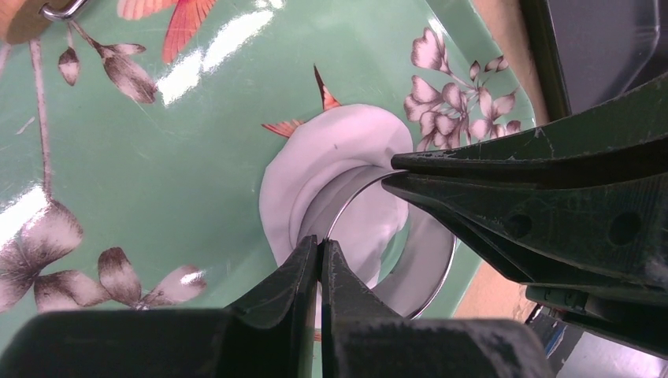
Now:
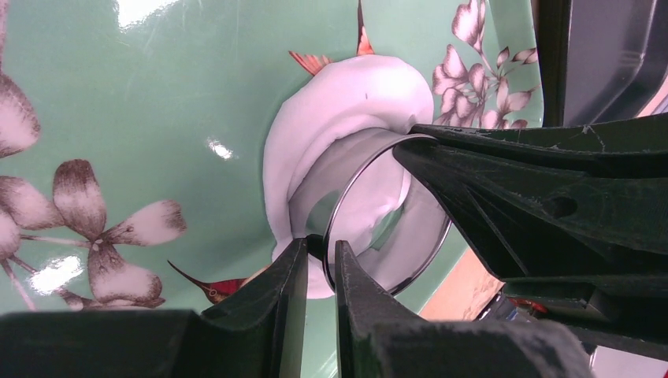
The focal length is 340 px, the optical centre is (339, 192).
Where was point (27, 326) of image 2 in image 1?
on the gripper
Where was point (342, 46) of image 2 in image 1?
[309, 106]
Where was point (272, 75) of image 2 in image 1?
[252, 147]
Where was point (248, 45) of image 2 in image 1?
[227, 129]
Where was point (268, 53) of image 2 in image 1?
[244, 131]
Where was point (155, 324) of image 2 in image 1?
on the gripper
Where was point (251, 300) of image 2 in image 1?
on the gripper
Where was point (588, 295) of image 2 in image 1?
moved
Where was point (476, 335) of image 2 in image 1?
on the gripper
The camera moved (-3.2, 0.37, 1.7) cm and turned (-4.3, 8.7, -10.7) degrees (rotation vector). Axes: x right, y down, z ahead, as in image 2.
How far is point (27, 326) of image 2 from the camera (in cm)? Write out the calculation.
Same point in image 1: it moves with the camera, so can't triangulate
Depth by eye ~ 3.3 cm
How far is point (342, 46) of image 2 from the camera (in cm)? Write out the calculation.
Same point in image 1: (309, 106)
Lens distortion: small
Without the rotation = (309, 106) rotated by (4.3, -8.7, 10.7) degrees = (275, 67)
Shift in x = 275 - 342 = -67 px
Pixels from centre = 275 - 339 = -64 px
Depth = (focal length * move right - pixels from centre * move ahead) / shift = (340 * (-3.2) - (-64) * 1.7) / (-67) = (-1088 - (-108.8)) / (-67) = -979.2 / (-67) = 14.6 cm
